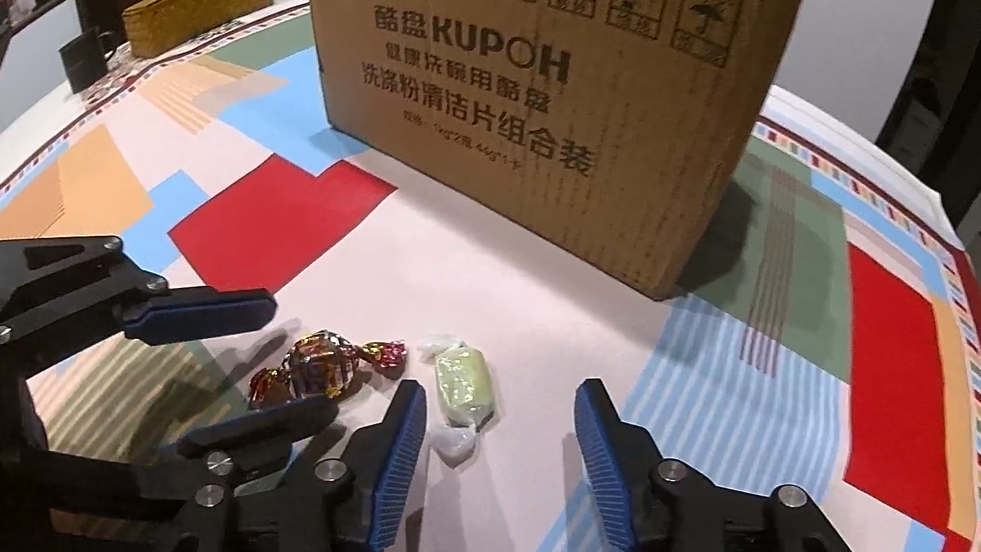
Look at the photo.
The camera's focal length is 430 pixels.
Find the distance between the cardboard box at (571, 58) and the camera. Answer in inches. 4.9 inches
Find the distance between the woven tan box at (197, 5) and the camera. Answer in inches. 17.1 inches
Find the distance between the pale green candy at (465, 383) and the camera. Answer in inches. 5.5 inches
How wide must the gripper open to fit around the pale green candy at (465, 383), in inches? 0.7 inches
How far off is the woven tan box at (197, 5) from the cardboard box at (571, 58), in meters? 0.684 meters
